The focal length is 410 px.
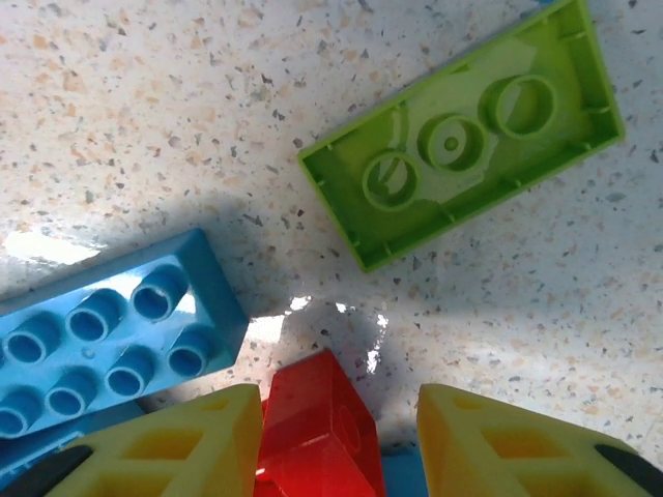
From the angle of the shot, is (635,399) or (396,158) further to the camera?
(635,399)

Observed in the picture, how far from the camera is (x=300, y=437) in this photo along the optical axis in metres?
0.092

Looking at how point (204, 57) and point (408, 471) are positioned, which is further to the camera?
point (408, 471)

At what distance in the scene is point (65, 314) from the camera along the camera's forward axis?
9.3 cm

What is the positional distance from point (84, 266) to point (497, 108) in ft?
0.362

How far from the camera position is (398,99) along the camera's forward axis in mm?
83

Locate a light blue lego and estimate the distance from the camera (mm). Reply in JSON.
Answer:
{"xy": [104, 342], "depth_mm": 95}

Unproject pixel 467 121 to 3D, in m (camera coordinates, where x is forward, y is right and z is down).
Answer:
(0.087, 0.029, -0.028)

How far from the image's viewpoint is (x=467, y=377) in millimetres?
123

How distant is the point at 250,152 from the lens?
0.099 m

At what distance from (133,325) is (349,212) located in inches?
2.24

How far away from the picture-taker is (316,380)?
4.26 inches

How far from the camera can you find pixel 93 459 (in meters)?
0.059

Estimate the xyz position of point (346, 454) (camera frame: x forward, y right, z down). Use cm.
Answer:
(9.2, 0.3, 4.6)

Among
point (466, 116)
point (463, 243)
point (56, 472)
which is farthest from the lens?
point (463, 243)

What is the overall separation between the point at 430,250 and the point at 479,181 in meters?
0.023

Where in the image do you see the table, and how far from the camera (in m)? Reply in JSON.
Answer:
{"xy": [155, 104], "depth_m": 0.095}

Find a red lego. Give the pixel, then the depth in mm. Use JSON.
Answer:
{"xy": [316, 440], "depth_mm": 90}

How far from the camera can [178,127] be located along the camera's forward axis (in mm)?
97
